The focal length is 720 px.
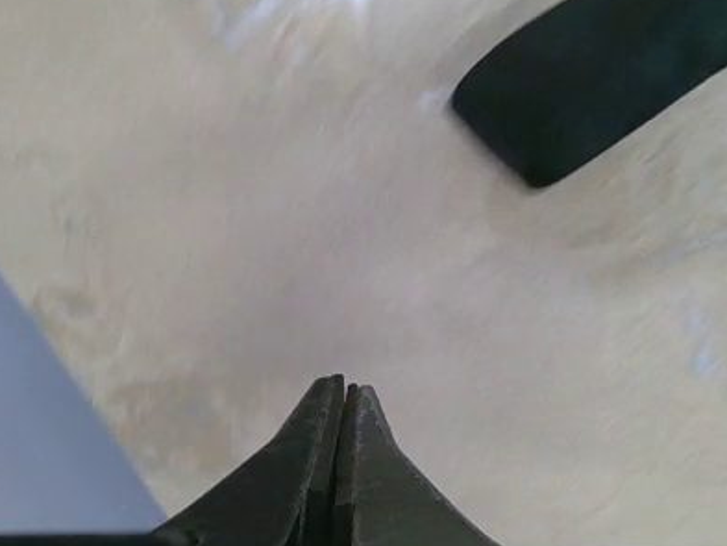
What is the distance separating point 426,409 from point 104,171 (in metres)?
0.117

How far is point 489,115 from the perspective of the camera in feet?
0.527

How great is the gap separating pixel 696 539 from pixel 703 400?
0.156ft

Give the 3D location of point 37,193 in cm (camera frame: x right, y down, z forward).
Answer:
(-10.1, -2.5, 22.5)

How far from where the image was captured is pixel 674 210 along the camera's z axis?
163 millimetres

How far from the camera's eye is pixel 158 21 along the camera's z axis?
18.5 cm

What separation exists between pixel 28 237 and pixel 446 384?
14.2cm

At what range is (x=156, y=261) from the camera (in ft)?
0.728

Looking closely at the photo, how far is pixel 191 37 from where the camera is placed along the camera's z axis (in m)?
0.184

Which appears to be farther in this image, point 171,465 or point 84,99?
point 171,465

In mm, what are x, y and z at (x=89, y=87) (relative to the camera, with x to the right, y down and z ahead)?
(-76, -51, 202)

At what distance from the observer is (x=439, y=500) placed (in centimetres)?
8.5

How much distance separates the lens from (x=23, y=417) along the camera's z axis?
0.852ft

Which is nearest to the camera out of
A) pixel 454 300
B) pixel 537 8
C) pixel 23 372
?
pixel 537 8

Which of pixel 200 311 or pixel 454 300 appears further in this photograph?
pixel 200 311

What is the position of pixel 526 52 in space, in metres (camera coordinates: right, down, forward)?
(0.035, -0.047, 0.154)

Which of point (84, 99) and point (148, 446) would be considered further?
point (148, 446)

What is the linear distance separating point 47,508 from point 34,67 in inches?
6.15

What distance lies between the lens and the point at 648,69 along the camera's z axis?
0.148m

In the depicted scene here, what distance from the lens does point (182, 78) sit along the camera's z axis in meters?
0.191

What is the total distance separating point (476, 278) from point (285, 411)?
8.1cm

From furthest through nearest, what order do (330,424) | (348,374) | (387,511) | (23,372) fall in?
(23,372)
(348,374)
(330,424)
(387,511)

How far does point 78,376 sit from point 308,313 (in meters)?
0.100
